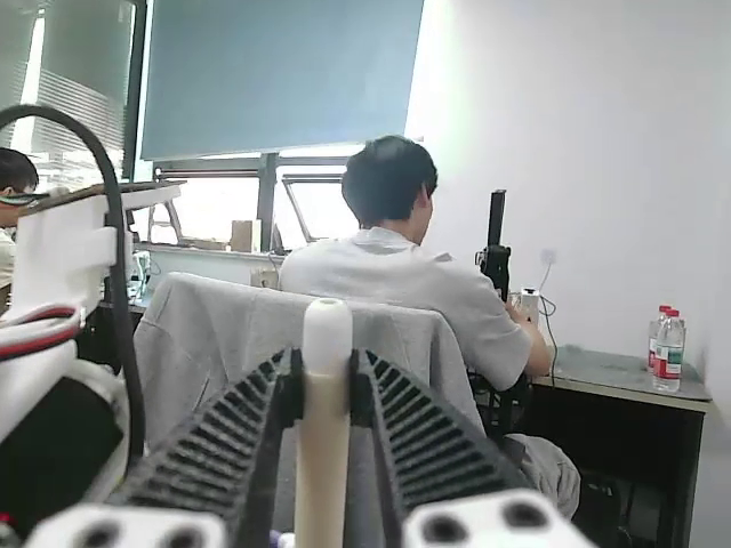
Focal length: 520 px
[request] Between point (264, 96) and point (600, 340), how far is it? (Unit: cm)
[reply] Roughly 196.1 centimeters.
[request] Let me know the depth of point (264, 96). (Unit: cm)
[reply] It's 269.1 centimeters away.
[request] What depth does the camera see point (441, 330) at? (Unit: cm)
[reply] 63.6 centimeters from the camera.
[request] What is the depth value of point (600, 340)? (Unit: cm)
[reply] Roughly 179.8 centimeters.
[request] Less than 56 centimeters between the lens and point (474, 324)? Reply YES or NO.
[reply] NO
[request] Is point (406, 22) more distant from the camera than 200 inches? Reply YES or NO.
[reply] NO
